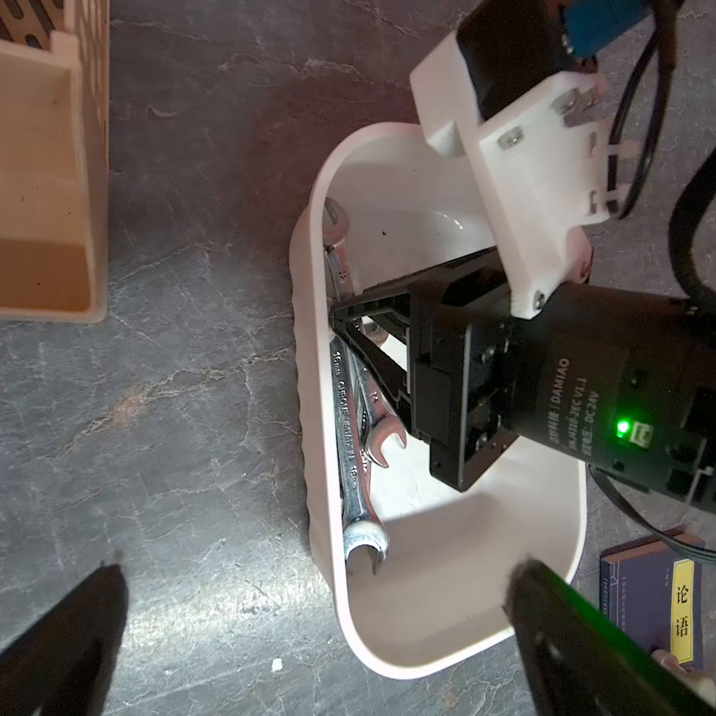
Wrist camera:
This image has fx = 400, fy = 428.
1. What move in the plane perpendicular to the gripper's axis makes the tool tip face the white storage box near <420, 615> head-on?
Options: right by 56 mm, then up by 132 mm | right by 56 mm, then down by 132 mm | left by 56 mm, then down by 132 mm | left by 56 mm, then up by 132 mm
right by 56 mm, then down by 132 mm
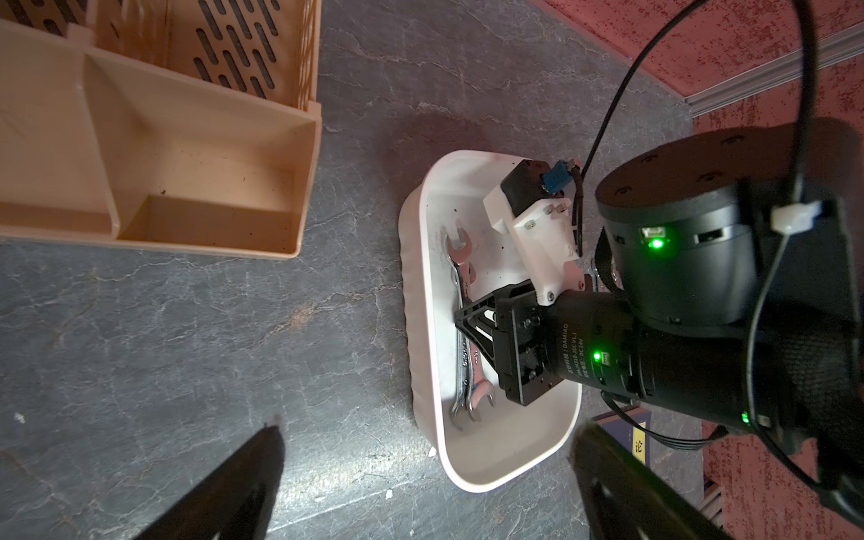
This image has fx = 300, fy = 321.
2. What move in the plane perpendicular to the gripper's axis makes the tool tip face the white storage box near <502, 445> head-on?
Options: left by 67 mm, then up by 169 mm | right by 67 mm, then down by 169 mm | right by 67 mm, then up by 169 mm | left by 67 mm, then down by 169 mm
right by 67 mm, then down by 169 mm
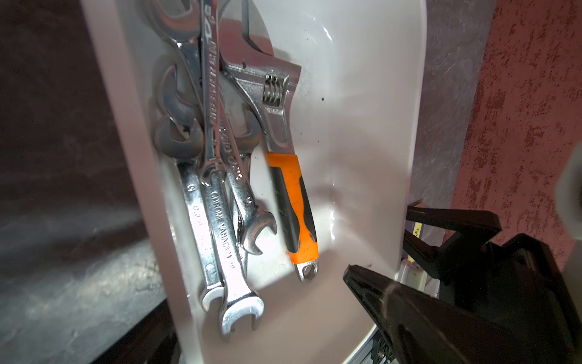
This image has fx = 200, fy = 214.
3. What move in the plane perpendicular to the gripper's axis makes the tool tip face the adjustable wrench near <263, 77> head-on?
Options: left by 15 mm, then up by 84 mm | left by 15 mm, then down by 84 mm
left by 15 mm, then up by 84 mm
